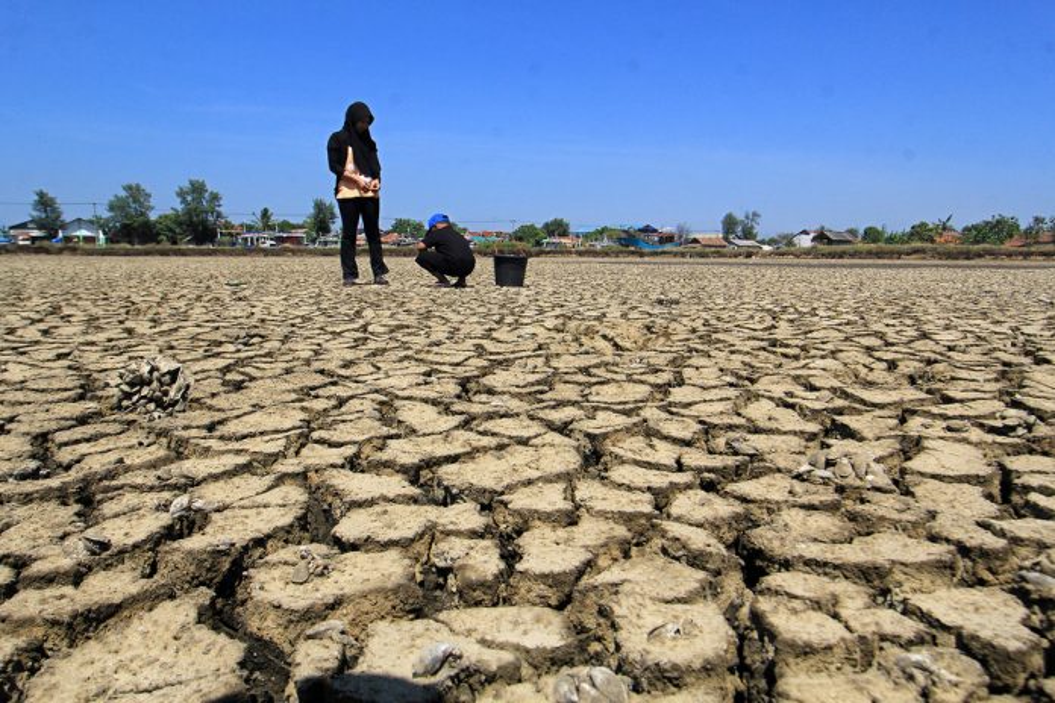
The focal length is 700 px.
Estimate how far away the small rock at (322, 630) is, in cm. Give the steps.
Edge pixels: (304, 634), (345, 626)
Actual size ≈ 6.3 cm
Size in the image = sqrt((345 - 304)^2 + (634 - 626)^2) = 42 px
Depth = focal length * actual size / size in the image = 700 * 6.3 / 42 = 105.0 cm
